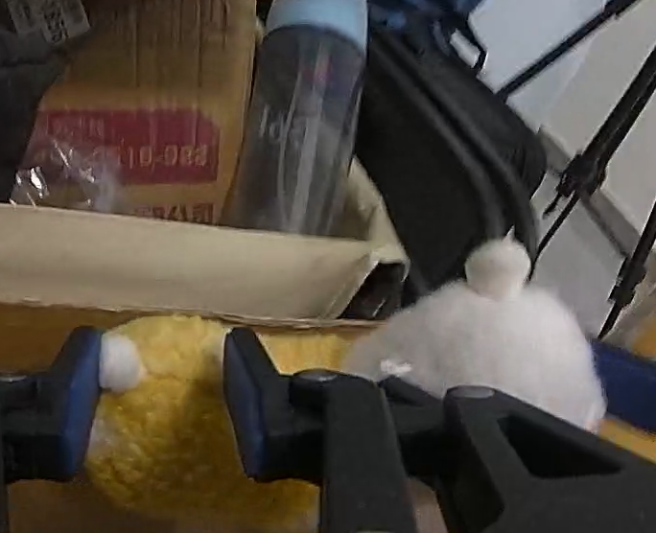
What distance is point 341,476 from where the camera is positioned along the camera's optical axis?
0.080 meters

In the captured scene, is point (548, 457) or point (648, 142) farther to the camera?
point (648, 142)

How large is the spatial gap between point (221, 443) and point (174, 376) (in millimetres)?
17

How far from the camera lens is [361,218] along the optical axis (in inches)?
16.81

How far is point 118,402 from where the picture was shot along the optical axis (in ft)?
0.455

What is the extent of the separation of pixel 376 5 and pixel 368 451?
64.8 cm

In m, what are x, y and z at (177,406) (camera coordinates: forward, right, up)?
(0.139, -0.029, -0.028)

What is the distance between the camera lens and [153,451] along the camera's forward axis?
137 mm

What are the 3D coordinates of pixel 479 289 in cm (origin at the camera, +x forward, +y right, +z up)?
(15.4, 3.3, -0.6)

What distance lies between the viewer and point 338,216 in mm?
430

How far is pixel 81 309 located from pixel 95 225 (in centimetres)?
10.9

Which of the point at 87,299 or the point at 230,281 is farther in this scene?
the point at 230,281

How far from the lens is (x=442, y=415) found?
104 mm

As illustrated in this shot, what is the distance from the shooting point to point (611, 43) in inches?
46.79

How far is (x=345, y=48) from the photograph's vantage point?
1.441 ft

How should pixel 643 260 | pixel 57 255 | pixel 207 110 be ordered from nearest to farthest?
pixel 57 255 < pixel 207 110 < pixel 643 260

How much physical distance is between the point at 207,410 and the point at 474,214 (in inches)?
10.88

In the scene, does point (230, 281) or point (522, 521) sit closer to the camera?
point (522, 521)

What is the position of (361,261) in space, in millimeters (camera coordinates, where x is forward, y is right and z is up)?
(394, 18, 3)

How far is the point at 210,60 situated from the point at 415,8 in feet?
1.160

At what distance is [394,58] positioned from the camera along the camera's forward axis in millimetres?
491

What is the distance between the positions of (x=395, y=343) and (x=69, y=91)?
286 mm

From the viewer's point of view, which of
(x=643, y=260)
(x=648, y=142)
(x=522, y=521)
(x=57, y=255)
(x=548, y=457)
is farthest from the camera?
(x=648, y=142)
